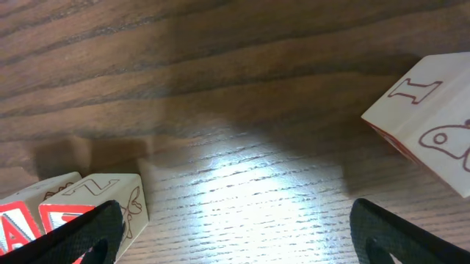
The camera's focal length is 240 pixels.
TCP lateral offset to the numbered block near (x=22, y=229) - left: 9.1 centimetres
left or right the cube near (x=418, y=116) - right
